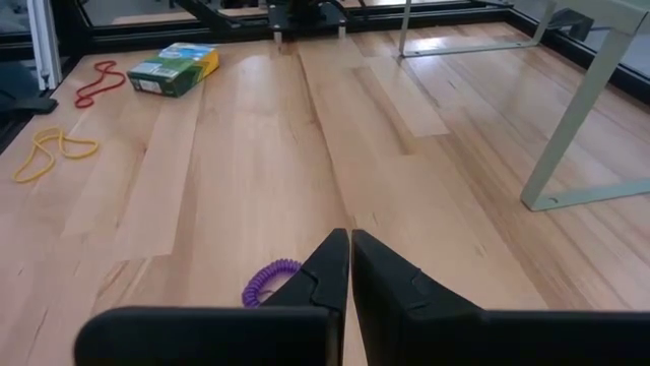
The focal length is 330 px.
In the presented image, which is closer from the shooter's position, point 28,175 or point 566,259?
point 566,259

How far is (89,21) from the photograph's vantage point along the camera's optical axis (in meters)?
0.530

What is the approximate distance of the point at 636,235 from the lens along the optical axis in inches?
9.94

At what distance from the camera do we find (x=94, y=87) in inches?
17.24

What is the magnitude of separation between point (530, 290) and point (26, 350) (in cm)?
32.3

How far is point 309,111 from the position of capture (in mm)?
387

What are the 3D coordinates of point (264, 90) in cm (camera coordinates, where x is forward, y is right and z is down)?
(42.4, -7.4, -12.2)

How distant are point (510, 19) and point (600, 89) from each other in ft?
1.567

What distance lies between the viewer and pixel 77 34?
0.500 m

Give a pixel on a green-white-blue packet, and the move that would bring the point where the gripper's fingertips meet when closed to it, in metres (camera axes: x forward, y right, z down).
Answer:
(175,69), offset (0.303, -0.196, -0.165)

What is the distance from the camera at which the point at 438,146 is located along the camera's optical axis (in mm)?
336

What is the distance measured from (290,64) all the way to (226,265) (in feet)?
1.101

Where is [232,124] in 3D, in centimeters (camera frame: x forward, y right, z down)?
(37.0, -10.1, -6.9)

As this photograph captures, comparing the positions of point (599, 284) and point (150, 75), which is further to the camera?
point (150, 75)

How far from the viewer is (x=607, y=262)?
23.5cm

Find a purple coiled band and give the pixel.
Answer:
[263,280]

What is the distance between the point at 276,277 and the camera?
231 millimetres

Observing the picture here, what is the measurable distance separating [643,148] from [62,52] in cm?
75.8

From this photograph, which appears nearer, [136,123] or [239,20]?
[136,123]
